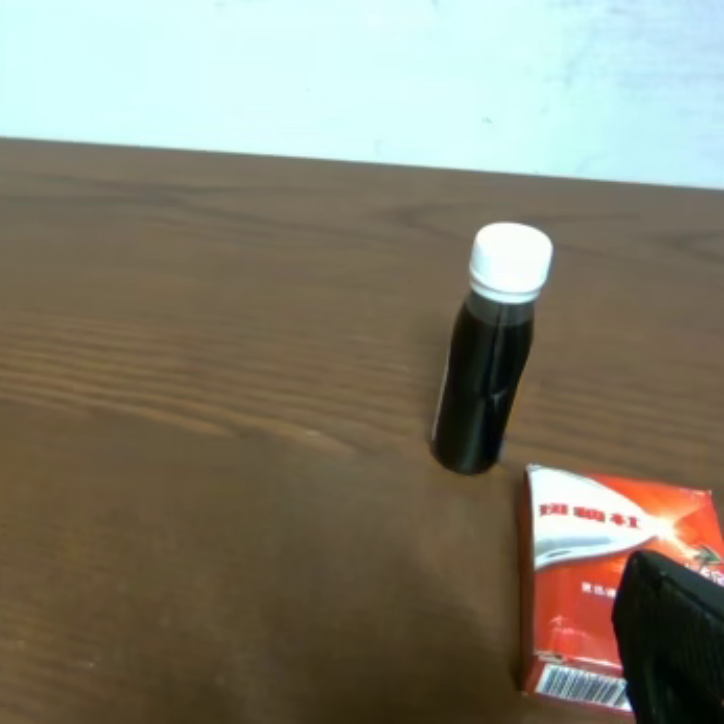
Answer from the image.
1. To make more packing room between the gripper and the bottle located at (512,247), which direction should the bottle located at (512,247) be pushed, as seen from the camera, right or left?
right
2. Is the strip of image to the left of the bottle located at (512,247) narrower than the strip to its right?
no
